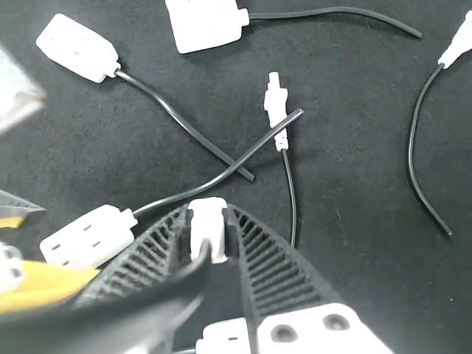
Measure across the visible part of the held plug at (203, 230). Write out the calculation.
Actual span ~ 1.2 cm
Edge pixels: (190, 230), (224, 230)
Span in pixels = 224 - 190 = 34 px
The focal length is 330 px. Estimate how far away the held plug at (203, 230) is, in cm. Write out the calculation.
Depth = focal length * actual span / span in pixels = 330 * 1.2 / 34 = 11.6 cm
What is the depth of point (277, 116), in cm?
22.4
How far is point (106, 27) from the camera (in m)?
0.265
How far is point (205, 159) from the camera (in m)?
0.232
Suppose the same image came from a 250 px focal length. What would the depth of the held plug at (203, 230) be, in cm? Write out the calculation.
Depth = focal length * actual span / span in pixels = 250 * 1.2 / 34 = 8.8 cm
